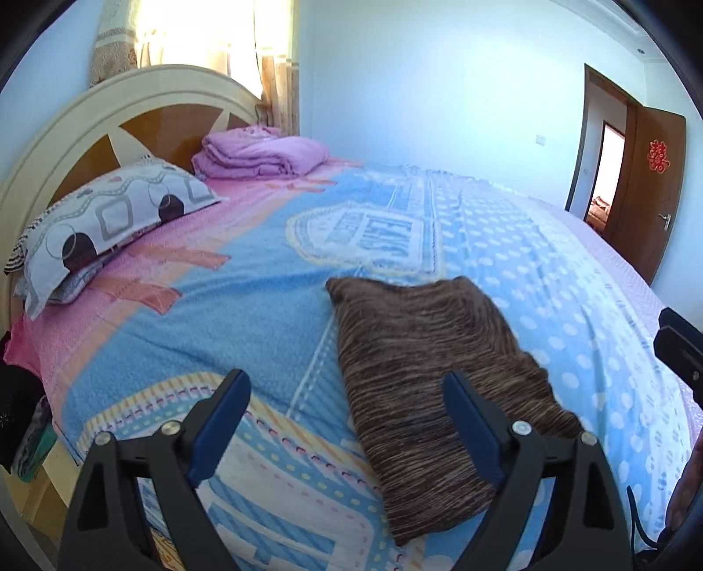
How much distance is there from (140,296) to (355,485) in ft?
1.205

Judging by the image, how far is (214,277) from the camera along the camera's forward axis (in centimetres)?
36.2

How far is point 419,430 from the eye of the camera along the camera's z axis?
0.184 m

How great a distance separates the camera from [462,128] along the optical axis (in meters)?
1.720

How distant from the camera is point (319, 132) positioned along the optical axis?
6.675 ft

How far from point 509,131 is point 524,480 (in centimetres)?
251.5

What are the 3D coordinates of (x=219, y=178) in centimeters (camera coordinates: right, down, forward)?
(-48.8, -47.9, 90.5)

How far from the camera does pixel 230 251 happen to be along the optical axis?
0.431 m

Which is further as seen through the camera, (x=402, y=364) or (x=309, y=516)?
(x=402, y=364)

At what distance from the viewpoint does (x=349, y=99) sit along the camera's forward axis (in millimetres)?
1802

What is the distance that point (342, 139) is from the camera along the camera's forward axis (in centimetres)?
203.5

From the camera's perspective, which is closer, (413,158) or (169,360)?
(169,360)

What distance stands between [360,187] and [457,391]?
0.814m

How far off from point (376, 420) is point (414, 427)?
3.0 cm

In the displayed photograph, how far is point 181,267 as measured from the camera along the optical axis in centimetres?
37.9

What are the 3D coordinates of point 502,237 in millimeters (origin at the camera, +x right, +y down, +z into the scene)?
(404, -158, 585)

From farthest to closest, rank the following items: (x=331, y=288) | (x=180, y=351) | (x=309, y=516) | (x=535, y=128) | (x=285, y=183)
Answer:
(x=535, y=128) > (x=285, y=183) > (x=331, y=288) > (x=180, y=351) > (x=309, y=516)

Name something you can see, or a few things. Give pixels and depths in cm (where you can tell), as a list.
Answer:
- headboard (66, 128)
- blue patterned bedspread (263, 325): 29.7 cm
- patterned pillow (110, 215)
- folded purple blanket (263, 151): 86.7 cm
- brown striped knit garment (421, 364): 22.2 cm
- open brown door (646, 188)
